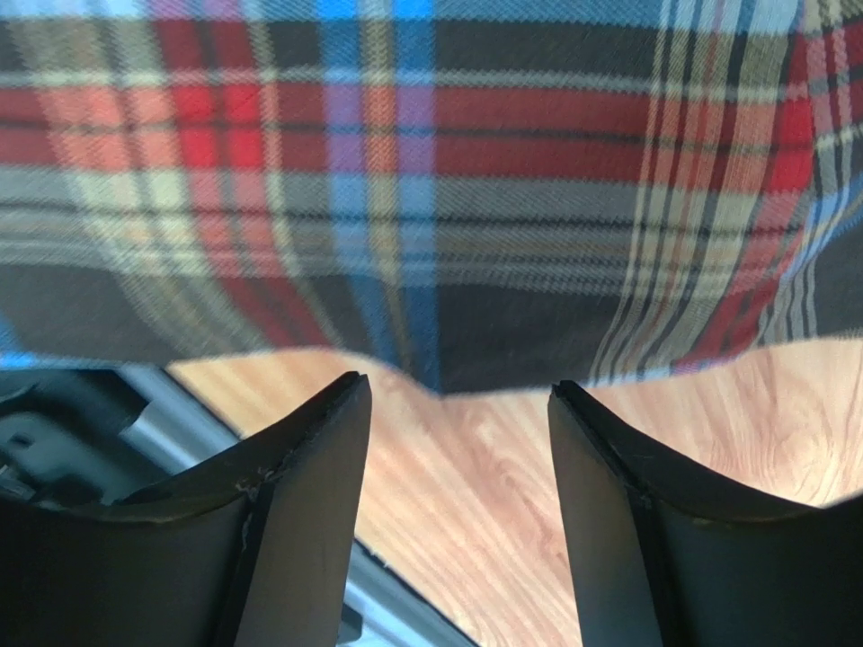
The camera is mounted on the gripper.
The horizontal offset in the image from the tool tip to the plaid hem at pixel <433, 175> is 0.6 cm left.
Along the gripper's pointing direction, the plaid hem at pixel <433, 175> lies ahead of the fingertips by 2.9 cm.
